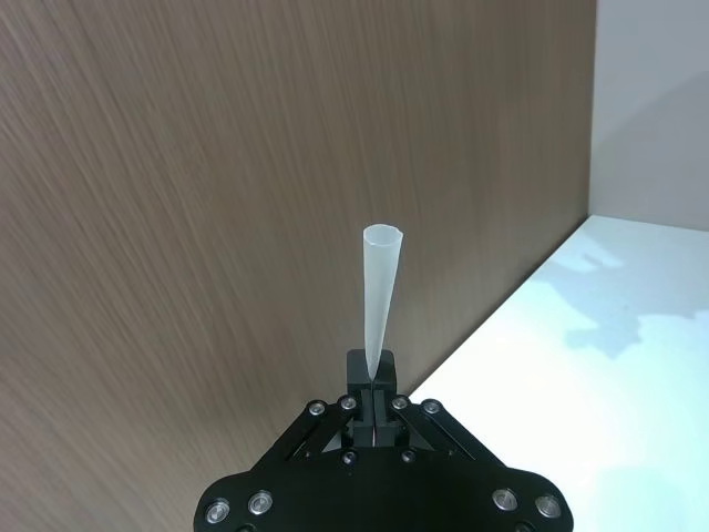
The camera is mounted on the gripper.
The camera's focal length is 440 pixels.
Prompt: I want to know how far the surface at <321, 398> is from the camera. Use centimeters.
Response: I'd estimate 37.4 centimeters.

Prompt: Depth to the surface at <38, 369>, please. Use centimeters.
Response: 22.2 centimeters or so.

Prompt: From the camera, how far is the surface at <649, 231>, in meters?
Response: About 0.620 meters.

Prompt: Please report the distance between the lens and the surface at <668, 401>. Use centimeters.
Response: It's roughly 38.6 centimeters from the lens.

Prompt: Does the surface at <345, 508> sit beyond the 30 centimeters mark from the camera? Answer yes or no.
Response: No

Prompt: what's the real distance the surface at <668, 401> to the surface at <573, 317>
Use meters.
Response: Roughly 0.136 meters in a straight line.

